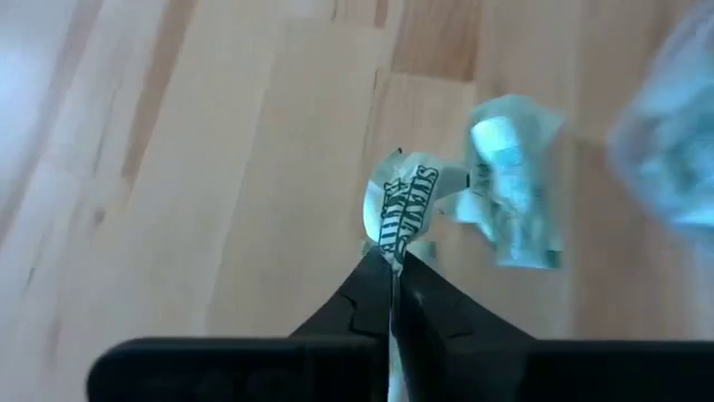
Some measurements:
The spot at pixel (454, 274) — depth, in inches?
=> about 5.4 inches
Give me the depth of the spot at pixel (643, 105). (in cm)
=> about 14.9 centimeters
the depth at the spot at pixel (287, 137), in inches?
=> about 6.0 inches
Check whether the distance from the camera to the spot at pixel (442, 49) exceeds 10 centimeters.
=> yes
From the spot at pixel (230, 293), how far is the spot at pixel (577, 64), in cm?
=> about 17.6 centimeters
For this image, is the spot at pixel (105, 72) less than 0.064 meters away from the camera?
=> no
